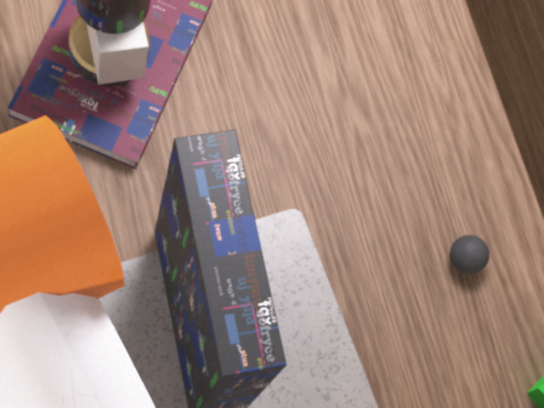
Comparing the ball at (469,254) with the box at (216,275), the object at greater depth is the ball.
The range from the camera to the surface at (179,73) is 4 ft.
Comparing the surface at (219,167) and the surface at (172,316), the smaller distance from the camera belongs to the surface at (219,167).
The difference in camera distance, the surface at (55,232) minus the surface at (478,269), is -2 ft.
